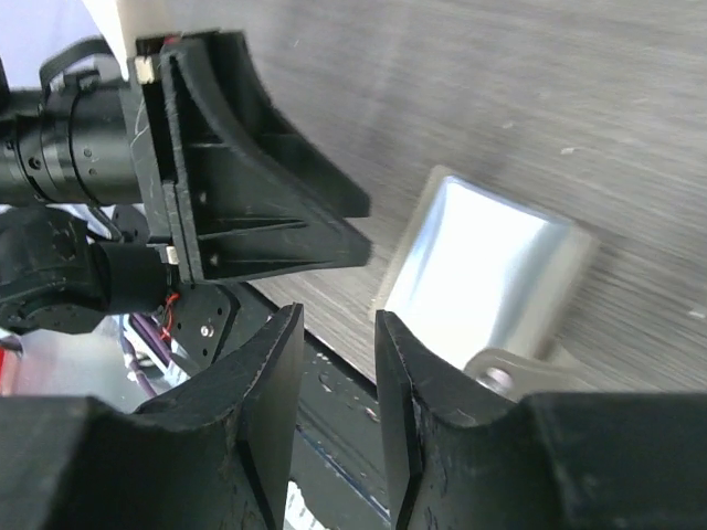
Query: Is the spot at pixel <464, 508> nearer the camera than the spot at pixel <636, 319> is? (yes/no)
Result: yes
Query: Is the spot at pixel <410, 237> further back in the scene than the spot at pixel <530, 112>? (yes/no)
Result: yes
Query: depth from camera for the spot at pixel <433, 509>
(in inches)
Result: 2.5
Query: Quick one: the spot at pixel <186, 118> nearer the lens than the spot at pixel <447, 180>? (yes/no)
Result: yes
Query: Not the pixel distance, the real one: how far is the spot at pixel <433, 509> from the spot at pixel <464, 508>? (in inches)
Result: 0.5
